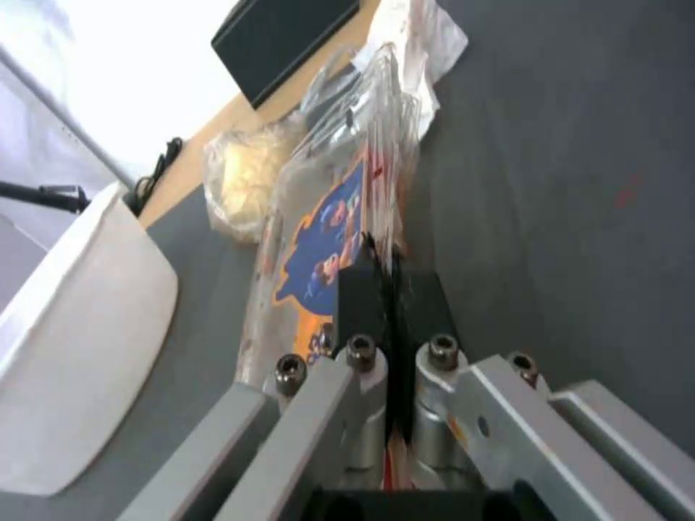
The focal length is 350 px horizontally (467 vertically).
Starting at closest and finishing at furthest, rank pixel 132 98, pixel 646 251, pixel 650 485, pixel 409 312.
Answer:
1. pixel 650 485
2. pixel 409 312
3. pixel 646 251
4. pixel 132 98

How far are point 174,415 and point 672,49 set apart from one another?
353 mm

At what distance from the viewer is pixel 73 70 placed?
755mm

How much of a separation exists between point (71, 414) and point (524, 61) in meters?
0.38

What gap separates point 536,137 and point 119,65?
836 millimetres

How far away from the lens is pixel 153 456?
264 millimetres

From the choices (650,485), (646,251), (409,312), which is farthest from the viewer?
(646,251)

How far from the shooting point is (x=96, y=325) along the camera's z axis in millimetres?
277

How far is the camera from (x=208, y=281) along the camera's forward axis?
1.145 ft

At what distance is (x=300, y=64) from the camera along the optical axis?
1.698 ft

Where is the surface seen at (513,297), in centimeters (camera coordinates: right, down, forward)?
(7.4, 1.2, 15.9)

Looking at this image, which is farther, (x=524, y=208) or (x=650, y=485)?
(x=524, y=208)

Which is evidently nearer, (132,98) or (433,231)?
(433,231)

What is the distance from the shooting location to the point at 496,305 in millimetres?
161

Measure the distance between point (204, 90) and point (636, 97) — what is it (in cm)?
74.9

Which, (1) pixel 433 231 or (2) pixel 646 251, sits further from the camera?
(1) pixel 433 231

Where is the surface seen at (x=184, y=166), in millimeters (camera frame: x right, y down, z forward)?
(-326, -139, 695)

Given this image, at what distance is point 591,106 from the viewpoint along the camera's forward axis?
184 millimetres

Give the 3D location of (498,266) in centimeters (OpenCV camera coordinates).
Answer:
(7.2, 0.2, 17.1)

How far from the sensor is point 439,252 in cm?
19.5

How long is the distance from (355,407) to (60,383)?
0.921ft

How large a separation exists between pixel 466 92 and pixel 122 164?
2.997 ft

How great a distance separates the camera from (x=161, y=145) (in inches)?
32.74
